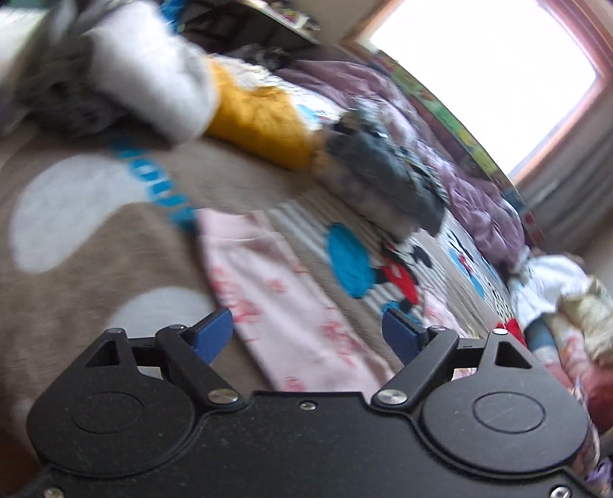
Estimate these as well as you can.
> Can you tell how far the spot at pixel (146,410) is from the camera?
It's 5.0 centimeters away.
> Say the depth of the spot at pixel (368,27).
Depth: 139.4 centimeters.
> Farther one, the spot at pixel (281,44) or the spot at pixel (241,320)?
I'd go with the spot at pixel (281,44).
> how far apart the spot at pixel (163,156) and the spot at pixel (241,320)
It's about 16.6 centimeters.
